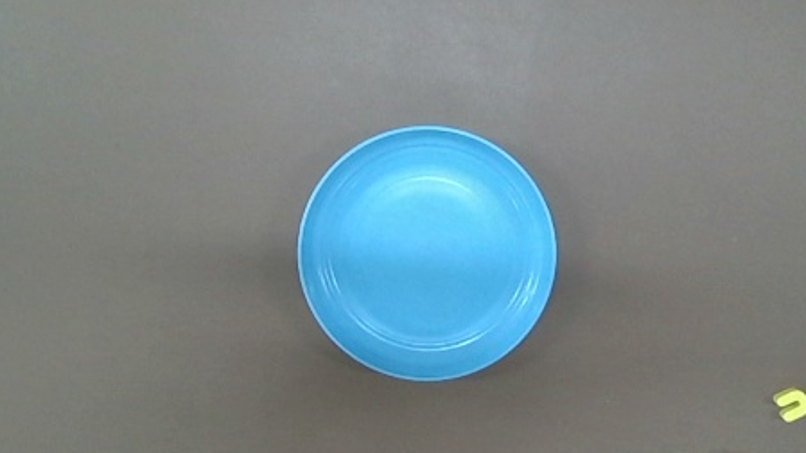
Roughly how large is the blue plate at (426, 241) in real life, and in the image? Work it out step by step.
Physical span ≈ 19.6 cm
Edges: (298, 253), (555, 253)
Span in the image = 555 - 298 = 257 px
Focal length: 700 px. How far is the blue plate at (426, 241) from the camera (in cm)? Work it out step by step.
Distance from the camera = focal length × physical span / span in the image = 700 × 19.6 / 257 = 53.4 cm
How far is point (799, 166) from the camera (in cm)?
54.8
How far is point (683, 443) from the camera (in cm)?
57.5
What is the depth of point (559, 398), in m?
0.57
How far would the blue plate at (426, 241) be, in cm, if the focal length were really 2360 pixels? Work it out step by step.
Distance from the camera = focal length × physical span / span in the image = 2360 × 19.6 / 257 = 180.0 cm
